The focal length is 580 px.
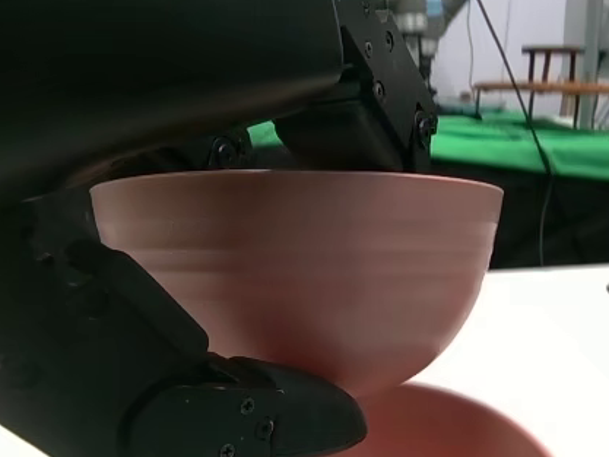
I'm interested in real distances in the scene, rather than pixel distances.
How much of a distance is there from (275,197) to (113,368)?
4.4 centimetres

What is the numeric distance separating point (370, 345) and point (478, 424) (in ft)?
0.36

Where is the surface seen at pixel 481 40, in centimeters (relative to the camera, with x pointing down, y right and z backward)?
(-63.9, 59.8, -192.0)

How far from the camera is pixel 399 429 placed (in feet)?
0.74

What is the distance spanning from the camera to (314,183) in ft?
0.38

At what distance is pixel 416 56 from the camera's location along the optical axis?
1.28 m

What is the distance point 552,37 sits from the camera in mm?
2069

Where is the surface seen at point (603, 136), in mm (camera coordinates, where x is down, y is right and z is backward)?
(-176, 571, -1059)

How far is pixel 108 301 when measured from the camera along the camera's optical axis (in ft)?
0.30

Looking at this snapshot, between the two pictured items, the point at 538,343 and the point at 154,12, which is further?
the point at 538,343

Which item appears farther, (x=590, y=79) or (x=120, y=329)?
(x=590, y=79)

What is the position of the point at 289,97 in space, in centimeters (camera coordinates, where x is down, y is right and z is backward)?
(-1.9, -0.2, -8.4)

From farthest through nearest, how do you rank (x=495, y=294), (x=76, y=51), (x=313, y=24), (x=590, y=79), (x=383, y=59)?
1. (x=590, y=79)
2. (x=495, y=294)
3. (x=383, y=59)
4. (x=313, y=24)
5. (x=76, y=51)

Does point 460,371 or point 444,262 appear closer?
point 444,262

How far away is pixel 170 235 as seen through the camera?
0.13 metres

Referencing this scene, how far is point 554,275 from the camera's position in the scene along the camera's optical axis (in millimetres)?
550

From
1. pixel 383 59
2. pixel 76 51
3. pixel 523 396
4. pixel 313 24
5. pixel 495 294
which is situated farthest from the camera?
pixel 495 294

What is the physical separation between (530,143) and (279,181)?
0.87 m

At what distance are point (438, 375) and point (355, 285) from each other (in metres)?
0.26

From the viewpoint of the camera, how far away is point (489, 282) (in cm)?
53.2

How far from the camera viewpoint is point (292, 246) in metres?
0.12

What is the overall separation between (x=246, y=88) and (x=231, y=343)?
0.217 ft
